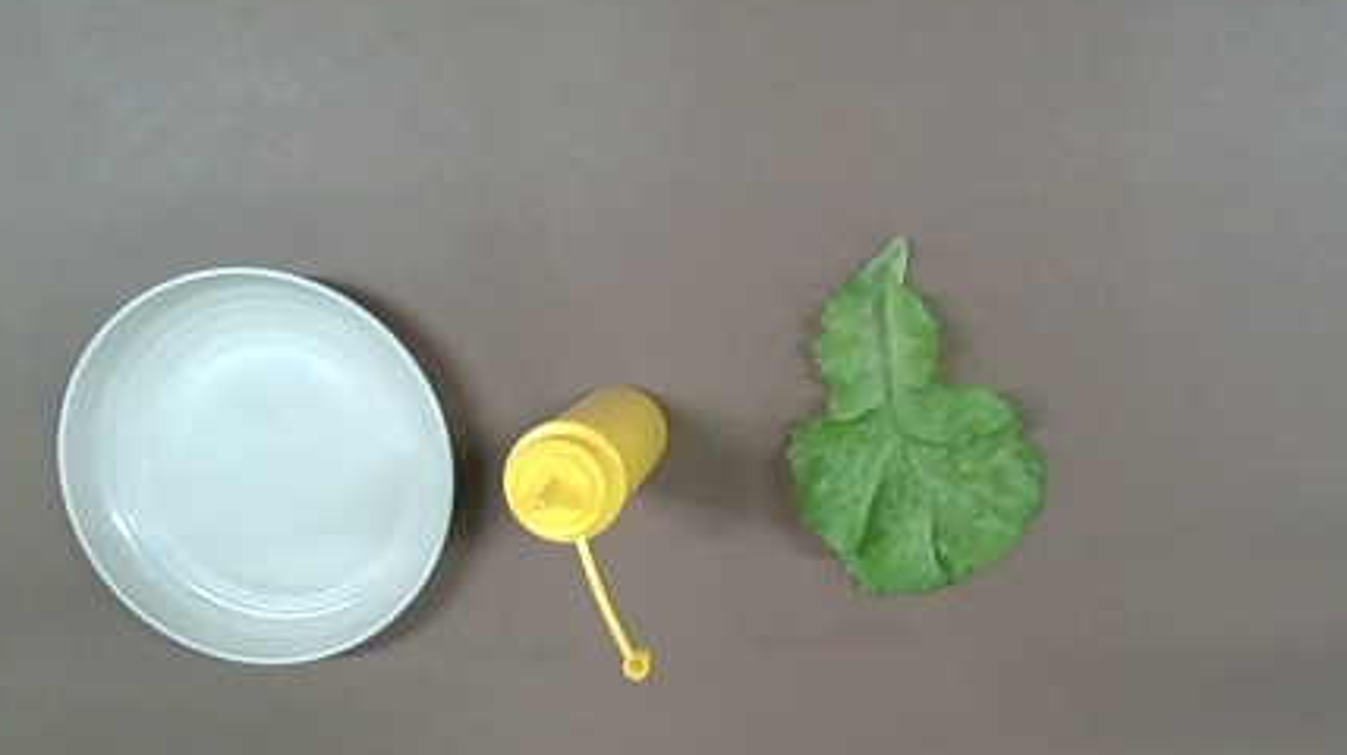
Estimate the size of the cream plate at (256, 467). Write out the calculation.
Actual size ≈ 19.5 cm
Edges: (254, 272), (254, 662)
Size in the image = 662 − 272 = 390 px
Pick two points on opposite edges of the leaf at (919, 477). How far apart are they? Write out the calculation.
Actual size ≈ 13.9 cm
Edges: (821, 330), (978, 566)
Size in the image = √((978 − 821)² + (566 − 330)²) = 283 px
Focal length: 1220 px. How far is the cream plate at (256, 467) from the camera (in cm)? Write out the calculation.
Depth = focal length × actual size / size in the image = 1220 × 19.5 / 390 = 61.0 cm
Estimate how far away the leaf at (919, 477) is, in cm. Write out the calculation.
Depth = focal length × actual size / size in the image = 1220 × 13.9 / 283 = 59.9 cm
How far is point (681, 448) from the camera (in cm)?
60.8
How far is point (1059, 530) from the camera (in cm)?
60.6
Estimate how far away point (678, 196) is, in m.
0.587
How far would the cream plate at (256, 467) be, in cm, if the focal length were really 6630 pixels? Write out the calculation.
Depth = focal length × actual size / size in the image = 6630 × 19.5 / 390 = 331.5 cm
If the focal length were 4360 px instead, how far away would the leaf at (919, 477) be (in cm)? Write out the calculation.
Depth = focal length × actual size / size in the image = 4360 × 13.9 / 283 = 214.1 cm
